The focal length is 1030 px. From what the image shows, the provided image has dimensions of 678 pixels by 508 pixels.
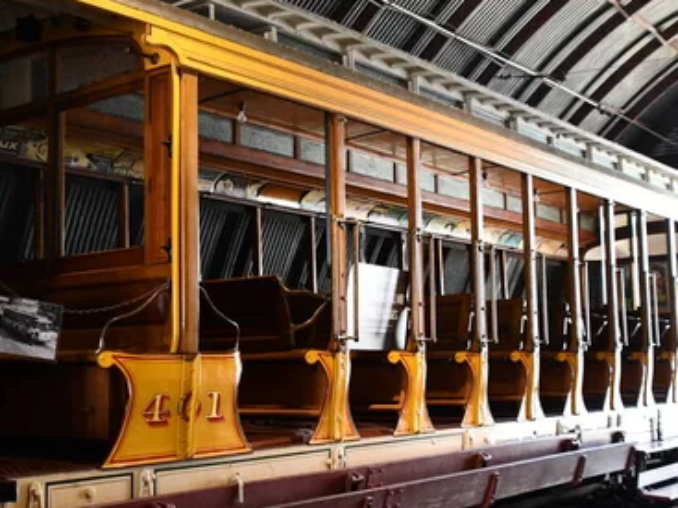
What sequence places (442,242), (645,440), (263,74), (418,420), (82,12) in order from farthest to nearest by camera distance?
1. (442,242)
2. (645,440)
3. (418,420)
4. (263,74)
5. (82,12)

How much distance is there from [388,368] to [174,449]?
257 cm

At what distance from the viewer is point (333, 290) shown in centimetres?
470

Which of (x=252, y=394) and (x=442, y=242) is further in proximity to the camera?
(x=442, y=242)

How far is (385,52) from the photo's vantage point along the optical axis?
28.0 ft

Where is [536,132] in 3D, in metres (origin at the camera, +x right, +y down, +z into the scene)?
(2.03, -1.26, 10.76)

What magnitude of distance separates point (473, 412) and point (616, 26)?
8.43 metres

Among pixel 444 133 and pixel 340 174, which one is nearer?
pixel 340 174

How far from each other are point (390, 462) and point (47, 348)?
2.04 m

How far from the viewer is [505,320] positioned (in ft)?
25.6

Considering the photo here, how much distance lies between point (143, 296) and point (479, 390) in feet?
8.51

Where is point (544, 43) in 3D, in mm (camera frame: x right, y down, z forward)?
(2422, -2499, 12386)

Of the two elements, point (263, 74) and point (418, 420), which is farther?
point (418, 420)

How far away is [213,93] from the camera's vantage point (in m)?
5.11

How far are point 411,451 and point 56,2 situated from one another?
286 cm

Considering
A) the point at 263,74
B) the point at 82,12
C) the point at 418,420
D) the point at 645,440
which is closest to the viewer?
the point at 82,12

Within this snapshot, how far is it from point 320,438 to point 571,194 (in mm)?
3209

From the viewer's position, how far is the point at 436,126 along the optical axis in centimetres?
568

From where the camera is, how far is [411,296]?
5.32 metres

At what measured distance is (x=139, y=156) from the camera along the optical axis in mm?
5640

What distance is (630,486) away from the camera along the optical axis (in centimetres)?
741

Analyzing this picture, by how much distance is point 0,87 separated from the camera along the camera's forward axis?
4.77 m

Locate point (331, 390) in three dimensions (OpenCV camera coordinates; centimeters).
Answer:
(-3, 62, 470)
